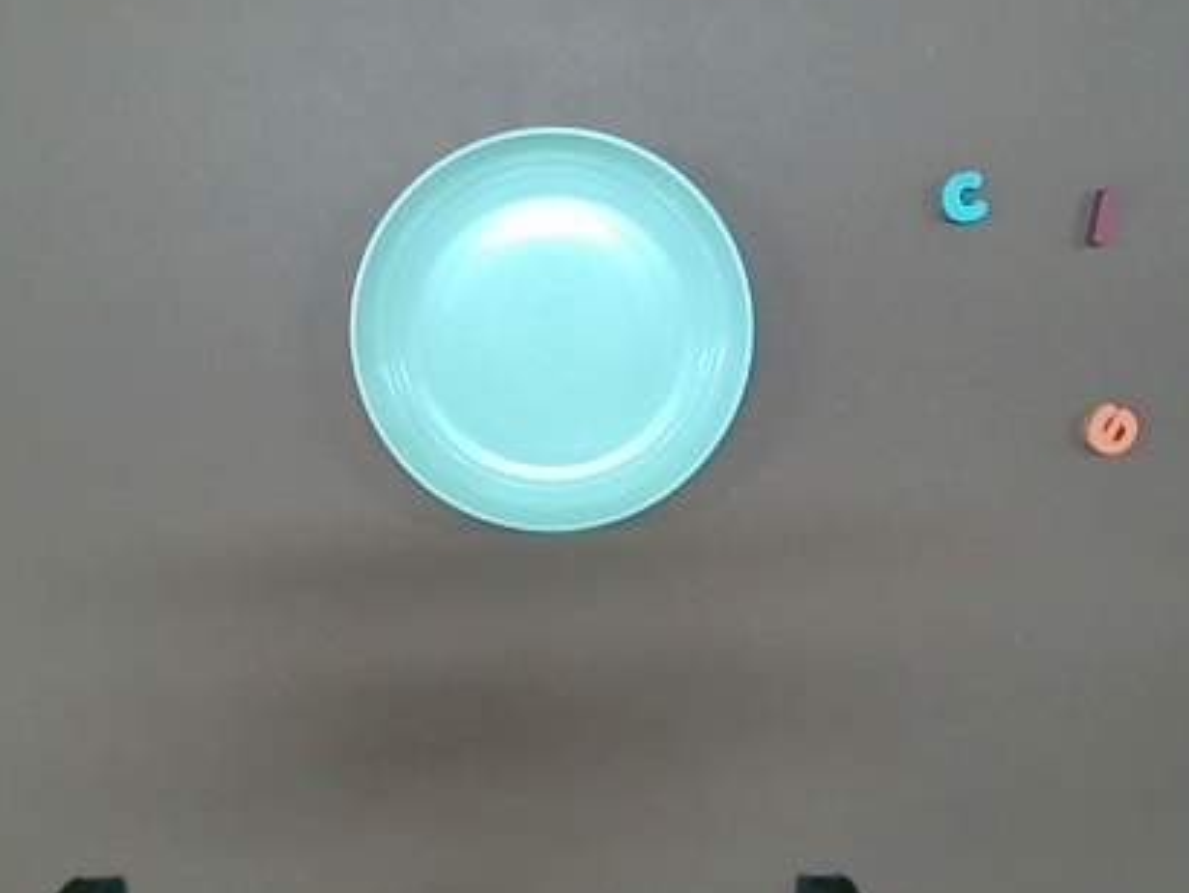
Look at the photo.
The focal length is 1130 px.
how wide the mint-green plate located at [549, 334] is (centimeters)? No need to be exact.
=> Just about 20 centimeters.
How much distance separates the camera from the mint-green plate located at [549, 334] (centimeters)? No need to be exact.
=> 57 centimeters or so.
